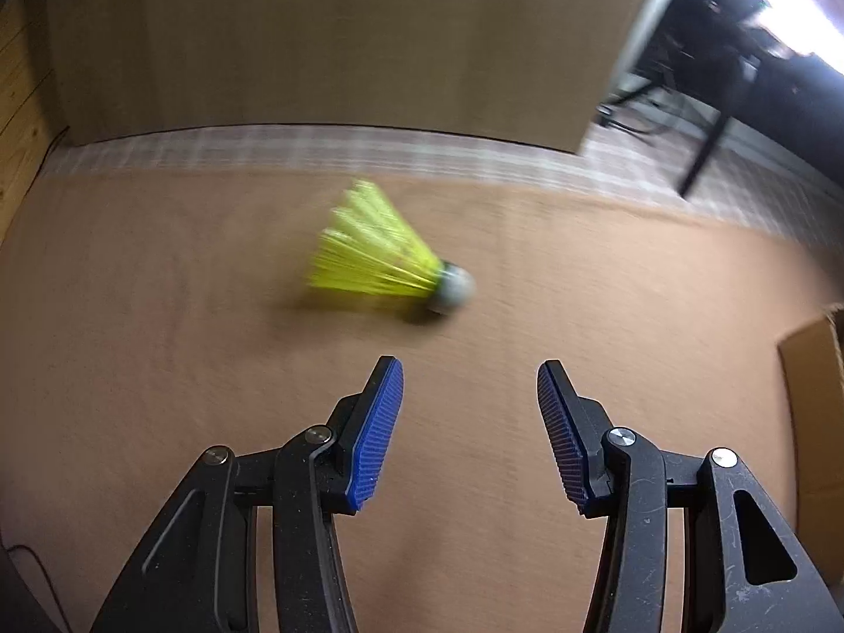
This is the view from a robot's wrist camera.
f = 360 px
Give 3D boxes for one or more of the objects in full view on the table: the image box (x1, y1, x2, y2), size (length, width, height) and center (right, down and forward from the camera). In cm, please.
1. yellow shuttlecock: [308, 181, 474, 313]; [7.0, 4.9, 5.4]; [-1.3, -2.0, 17.7] cm

